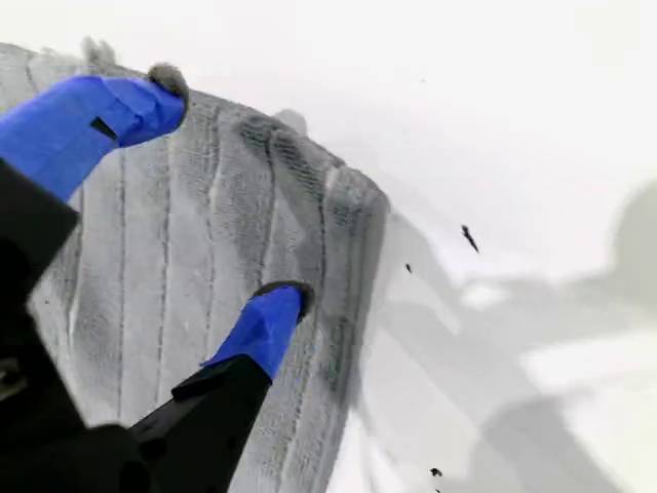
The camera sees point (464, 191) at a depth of 5.3 in.
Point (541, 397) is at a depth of 5.7 in.
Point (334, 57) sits 5.5 in from the camera.
